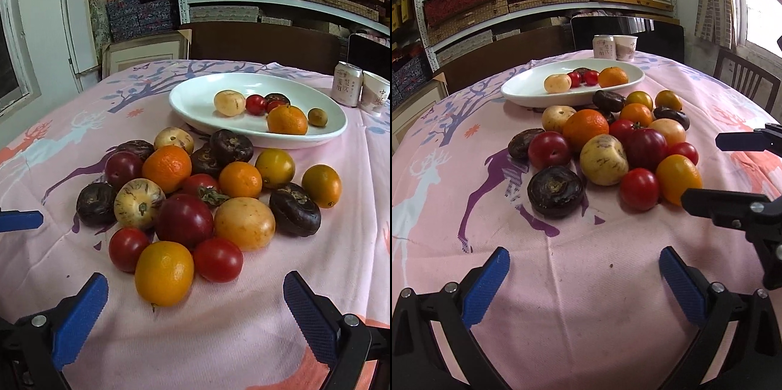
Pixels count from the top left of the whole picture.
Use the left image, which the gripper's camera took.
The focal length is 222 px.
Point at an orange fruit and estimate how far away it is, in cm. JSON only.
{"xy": [165, 273], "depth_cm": 11.8}
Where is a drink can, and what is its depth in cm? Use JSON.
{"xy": [346, 84], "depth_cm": 31.0}
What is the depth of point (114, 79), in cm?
51.4
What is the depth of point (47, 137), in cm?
31.6
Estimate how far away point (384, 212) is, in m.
0.160
